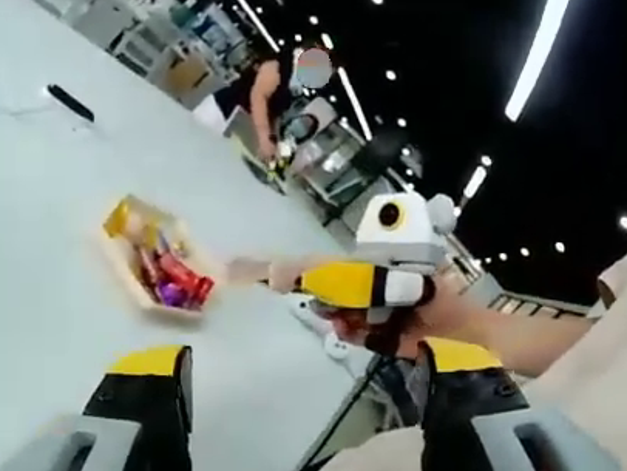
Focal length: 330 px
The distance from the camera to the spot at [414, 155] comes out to 531.6 cm.
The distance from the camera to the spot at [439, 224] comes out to 28.8 cm.
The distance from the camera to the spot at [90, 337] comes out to 25.6 cm.
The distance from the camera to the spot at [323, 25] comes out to 453.0 cm.
